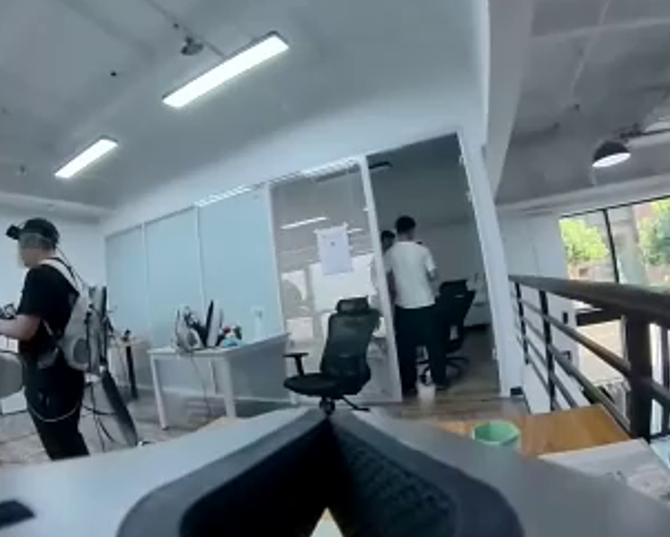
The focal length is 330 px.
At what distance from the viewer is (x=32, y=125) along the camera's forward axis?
3322 mm

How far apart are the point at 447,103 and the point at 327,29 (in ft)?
4.558

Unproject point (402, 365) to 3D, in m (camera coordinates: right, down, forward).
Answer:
(0.673, 0.965, 3.248)

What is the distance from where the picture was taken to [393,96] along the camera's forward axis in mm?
2999

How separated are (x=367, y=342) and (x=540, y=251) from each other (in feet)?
13.956

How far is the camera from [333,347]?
2.860 meters

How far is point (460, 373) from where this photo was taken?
3.506m

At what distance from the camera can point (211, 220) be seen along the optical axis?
3.853 meters

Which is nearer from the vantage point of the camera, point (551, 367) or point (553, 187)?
point (551, 367)

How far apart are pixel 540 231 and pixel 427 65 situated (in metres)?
3.814

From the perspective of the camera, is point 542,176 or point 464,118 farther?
point 542,176

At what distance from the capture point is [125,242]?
14.875 ft

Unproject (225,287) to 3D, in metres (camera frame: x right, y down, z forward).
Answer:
(-1.270, 0.225, 3.754)

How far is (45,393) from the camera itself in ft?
4.258

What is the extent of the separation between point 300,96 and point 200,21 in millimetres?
1294

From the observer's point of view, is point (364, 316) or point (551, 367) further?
point (364, 316)

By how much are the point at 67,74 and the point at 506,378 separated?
212.37 inches

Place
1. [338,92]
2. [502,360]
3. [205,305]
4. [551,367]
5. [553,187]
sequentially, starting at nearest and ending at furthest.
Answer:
[551,367] < [502,360] < [338,92] < [205,305] < [553,187]

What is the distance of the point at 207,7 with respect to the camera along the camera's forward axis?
7.898 feet

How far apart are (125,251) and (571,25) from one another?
21.064 feet

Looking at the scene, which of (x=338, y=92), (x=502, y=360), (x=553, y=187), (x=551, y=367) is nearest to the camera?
(x=551, y=367)

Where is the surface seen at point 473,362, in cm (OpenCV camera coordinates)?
(164.8, 113.3, 377.2)

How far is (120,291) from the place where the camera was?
14.917ft
